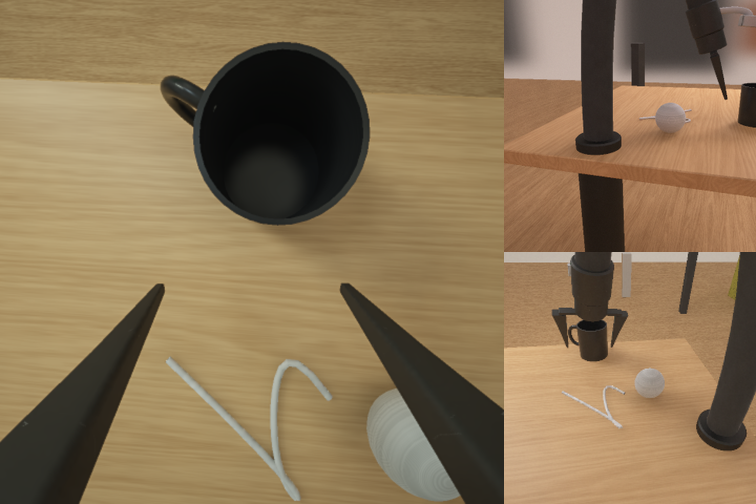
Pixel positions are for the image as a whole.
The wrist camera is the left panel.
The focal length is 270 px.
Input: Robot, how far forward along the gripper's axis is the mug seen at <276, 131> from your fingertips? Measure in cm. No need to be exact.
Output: ~9 cm
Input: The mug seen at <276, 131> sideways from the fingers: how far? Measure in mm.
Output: right 22 mm
